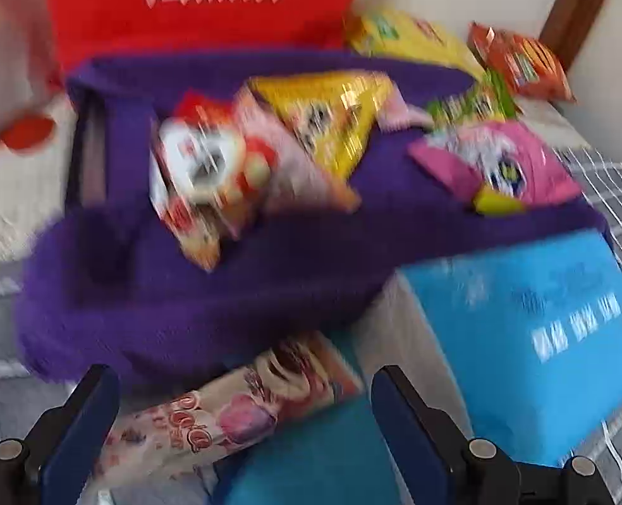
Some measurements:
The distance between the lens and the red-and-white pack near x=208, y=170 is 14.4 centimetres.
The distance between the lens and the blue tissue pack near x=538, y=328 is 12.7 centimetres.
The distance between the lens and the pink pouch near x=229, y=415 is 11.5 centimetres.
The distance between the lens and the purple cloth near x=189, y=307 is 12.5 centimetres.
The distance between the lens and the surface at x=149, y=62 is 22.8 centimetres.
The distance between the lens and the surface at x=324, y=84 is 21.0 centimetres.
